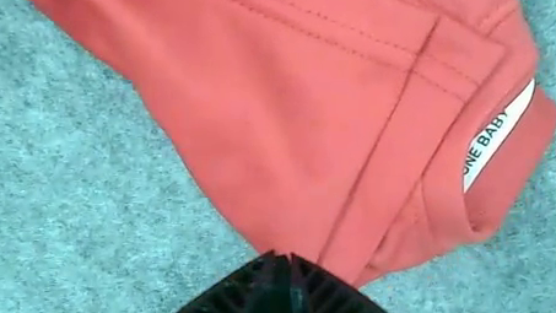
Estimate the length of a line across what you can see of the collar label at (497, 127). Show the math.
Real size ≈ 3.8 cm
Edge pixels: (463, 175), (532, 79)
Size in pixels = √((532 − 463)² + (175 − 79)²) = 118 px
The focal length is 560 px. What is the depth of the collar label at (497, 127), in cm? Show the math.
Distance from the camera = focal length × real size ÷ size in pixels = 560 × 3.8 ÷ 118 = 18.0 cm
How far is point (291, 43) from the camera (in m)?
0.176
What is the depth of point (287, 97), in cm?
18.2
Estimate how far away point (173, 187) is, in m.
0.210
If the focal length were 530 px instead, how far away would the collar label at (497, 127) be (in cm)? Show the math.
Distance from the camera = focal length × real size ÷ size in pixels = 530 × 3.8 ÷ 118 = 17.1 cm
